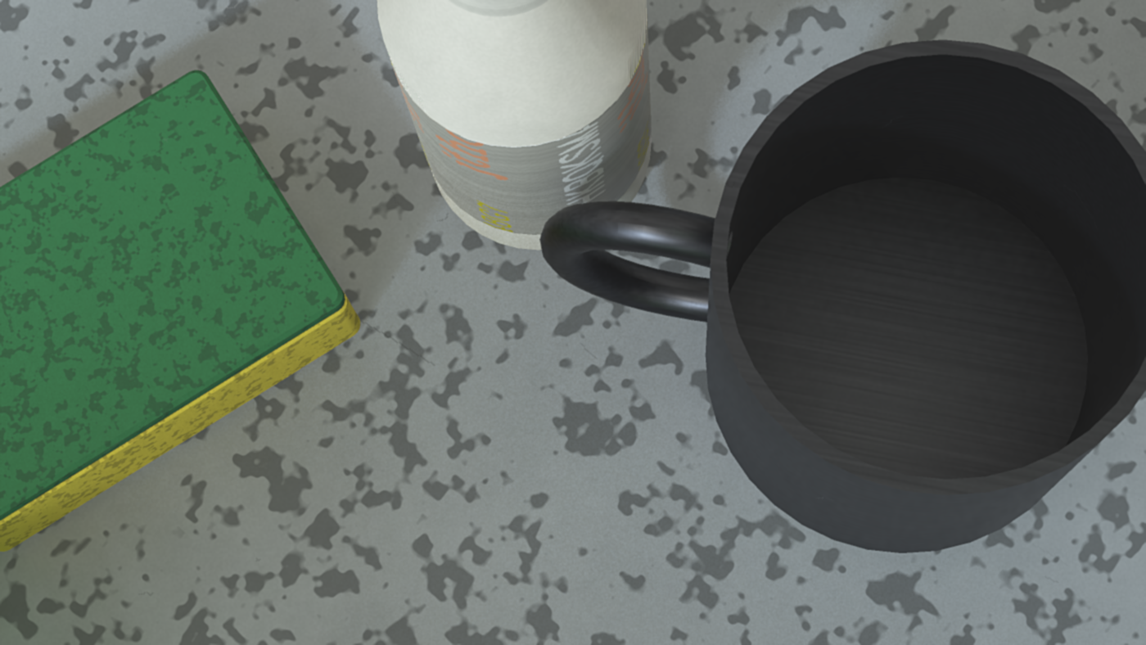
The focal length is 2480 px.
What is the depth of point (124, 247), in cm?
54.6
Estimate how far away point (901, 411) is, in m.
0.562
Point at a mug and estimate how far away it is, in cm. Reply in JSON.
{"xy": [904, 290], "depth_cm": 56.7}
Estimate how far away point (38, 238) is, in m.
0.547
